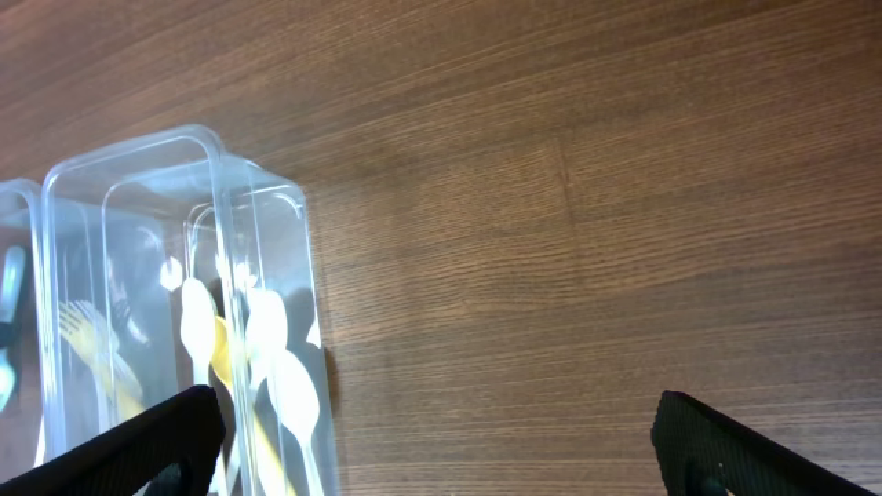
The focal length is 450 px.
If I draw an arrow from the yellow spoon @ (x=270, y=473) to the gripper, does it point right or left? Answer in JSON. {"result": "right"}
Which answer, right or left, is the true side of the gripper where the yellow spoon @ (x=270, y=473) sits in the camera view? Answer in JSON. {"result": "left"}
